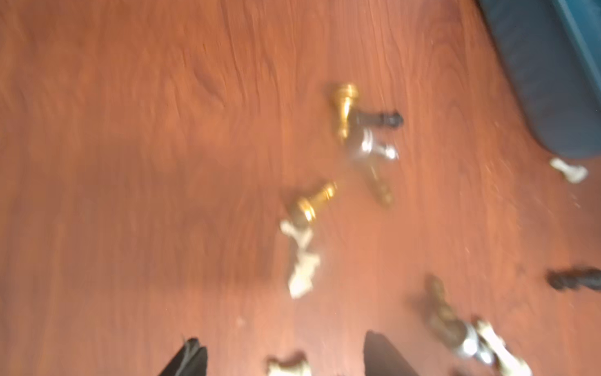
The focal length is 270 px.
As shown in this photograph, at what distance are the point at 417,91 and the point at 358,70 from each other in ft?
0.194

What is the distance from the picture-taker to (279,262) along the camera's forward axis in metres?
0.205

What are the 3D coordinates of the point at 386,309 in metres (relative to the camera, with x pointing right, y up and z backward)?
(0.066, -0.088, -0.216)

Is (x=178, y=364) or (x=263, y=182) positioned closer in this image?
(x=178, y=364)

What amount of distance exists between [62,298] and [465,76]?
37.2cm

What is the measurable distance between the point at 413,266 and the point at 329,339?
8.6 cm

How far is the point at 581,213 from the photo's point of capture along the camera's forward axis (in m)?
0.266

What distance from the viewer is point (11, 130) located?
7.30 inches

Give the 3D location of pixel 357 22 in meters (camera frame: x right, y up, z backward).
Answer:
(0.054, 0.147, -0.261)

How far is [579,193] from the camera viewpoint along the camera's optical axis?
0.270 m

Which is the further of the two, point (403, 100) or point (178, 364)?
point (403, 100)

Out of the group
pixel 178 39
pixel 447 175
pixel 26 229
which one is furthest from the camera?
pixel 447 175

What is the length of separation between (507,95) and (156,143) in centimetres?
32.6

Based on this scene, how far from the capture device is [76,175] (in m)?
0.188

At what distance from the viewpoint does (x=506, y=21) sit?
26.3cm

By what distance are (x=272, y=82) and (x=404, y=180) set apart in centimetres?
13.8

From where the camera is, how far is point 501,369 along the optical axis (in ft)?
0.738

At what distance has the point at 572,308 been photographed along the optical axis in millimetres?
247

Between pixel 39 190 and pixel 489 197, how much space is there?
0.357 metres

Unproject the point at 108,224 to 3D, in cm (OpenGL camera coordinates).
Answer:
(-13.4, -2.4, -18.7)

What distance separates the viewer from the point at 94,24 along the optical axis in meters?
0.212

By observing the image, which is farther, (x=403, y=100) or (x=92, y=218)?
(x=403, y=100)

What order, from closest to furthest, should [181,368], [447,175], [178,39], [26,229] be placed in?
[181,368]
[26,229]
[178,39]
[447,175]
